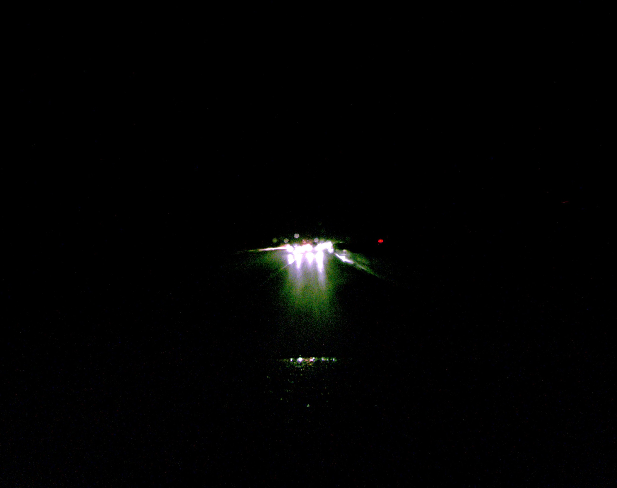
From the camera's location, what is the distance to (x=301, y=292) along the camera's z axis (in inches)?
296

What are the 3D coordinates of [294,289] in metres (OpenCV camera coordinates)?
(-0.58, 1.61, 8.04)

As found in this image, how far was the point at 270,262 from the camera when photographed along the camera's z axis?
20297 millimetres

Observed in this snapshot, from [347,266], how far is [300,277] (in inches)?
197

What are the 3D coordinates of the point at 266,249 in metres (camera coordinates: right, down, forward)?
(-10.70, 0.75, 54.21)

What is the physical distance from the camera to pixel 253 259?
82.2ft

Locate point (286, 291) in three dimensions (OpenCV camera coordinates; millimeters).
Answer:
(-831, 1618, 7767)

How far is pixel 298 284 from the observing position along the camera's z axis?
9097mm

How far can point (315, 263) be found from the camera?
1758cm

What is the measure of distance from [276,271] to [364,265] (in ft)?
17.7

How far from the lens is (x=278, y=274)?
1218 cm

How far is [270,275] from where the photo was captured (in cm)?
1185

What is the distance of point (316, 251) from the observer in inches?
1715

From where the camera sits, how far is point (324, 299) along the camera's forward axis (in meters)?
1.06
